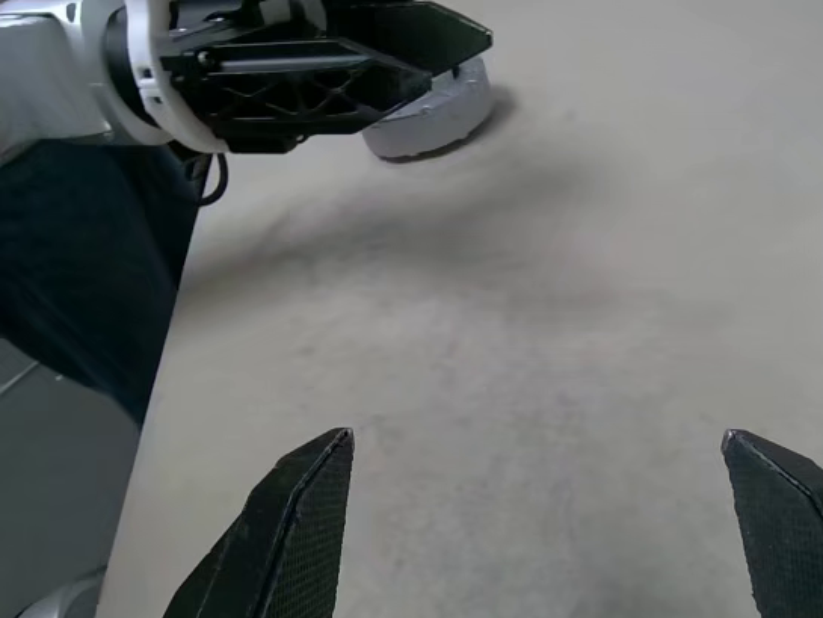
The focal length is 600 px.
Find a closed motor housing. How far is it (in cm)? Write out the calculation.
Position in the image: (429, 111)
Edge pixels: (368, 148), (491, 87)
Size in pixels = √((491 - 368)² + (148 - 87)²) = 137 px
True size ≈ 8.0 cm
Distance = focal length × true size / size in pixels = 600 × 8.0 / 137 = 35.0 cm
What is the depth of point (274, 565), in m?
0.069
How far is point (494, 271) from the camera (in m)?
0.263
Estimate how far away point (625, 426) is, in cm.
18.9
